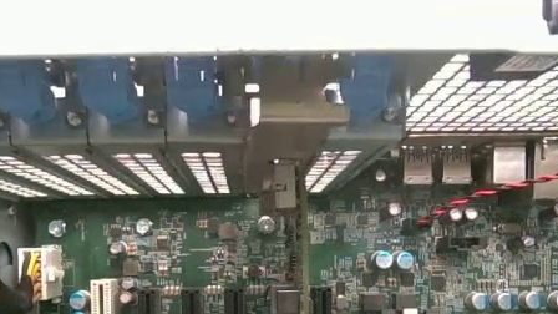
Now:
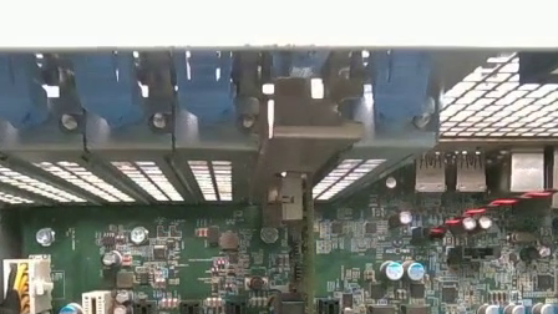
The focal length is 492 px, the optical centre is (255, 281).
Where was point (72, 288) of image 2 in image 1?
[82, 276]
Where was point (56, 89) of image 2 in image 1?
[63, 90]
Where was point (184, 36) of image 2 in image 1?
[165, 44]
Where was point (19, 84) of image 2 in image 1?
[30, 85]
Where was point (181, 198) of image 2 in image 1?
[181, 191]
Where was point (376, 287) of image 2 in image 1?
[368, 275]
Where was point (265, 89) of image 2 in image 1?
[248, 88]
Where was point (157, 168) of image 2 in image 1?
[155, 161]
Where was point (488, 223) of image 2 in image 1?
[474, 214]
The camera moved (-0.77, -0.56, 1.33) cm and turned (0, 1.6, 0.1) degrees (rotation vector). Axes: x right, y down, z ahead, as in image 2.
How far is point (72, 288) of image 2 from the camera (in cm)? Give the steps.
In image 1: (82, 276)
Lens distortion: small
With the camera's turn undone = (82, 276) rotated by (0, -1.6, -0.1) degrees = (66, 276)
Shift in y = 276 − 288 = -12 px
Pixels from centre = 276 − 281 = -5 px
Depth = (focal length × move down − pixels from centre × move ahead) / shift = (492 × (-0.56) − (-5) × 1.33) / (-12) = (-275.52 − (-6.65)) / (-12) = -268.87 / (-12) = 22.4 cm
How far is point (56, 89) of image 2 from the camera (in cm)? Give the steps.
In image 1: (63, 90)
Lens distortion: small
With the camera's turn undone = (63, 90) rotated by (0, -1.6, -0.1) degrees = (47, 88)
Shift in x = 47 − 56 = -9 px, too small to triangulate
Depth by eye ≈ 10.9 cm
